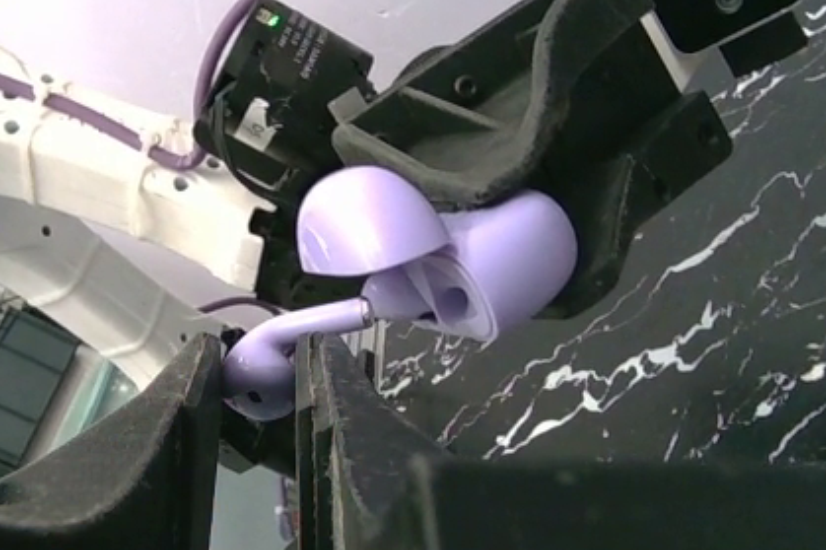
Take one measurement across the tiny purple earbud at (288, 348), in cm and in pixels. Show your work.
Real span ≈ 2.6 cm
Endpoints: (235, 408), (330, 303)
Apparent span = √((330 - 235)² + (408 - 303)²) = 142 px
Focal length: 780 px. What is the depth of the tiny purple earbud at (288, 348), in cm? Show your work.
Distance from the camera = focal length × real span / apparent span = 780 × 2.6 / 142 = 14.3 cm
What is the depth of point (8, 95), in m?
0.375
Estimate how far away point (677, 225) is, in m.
0.384
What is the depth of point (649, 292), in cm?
37.9
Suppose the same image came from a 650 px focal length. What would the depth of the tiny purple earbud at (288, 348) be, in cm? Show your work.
Distance from the camera = focal length × real span / apparent span = 650 × 2.6 / 142 = 11.9 cm
